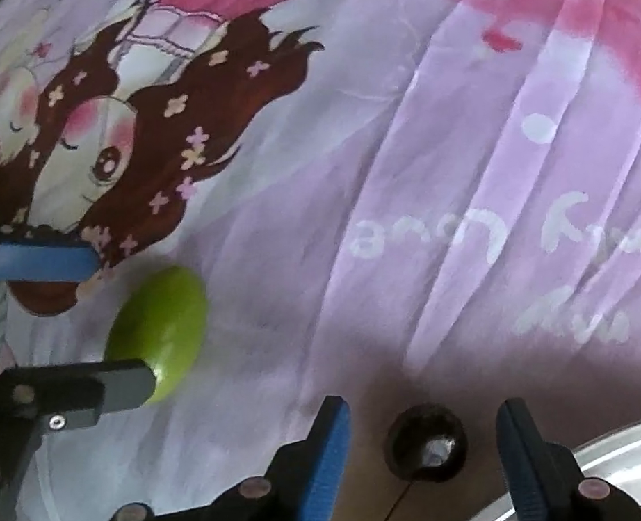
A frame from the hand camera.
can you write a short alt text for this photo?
robot grippers near two small fruit-like objects on a cloth printed with cartoon girls.
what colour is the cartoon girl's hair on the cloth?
brown
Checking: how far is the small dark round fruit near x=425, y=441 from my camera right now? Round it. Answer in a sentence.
The small dark round fruit near x=425, y=441 sits about 12cm away.
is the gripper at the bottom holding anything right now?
no, its jaws are open around a dark round object
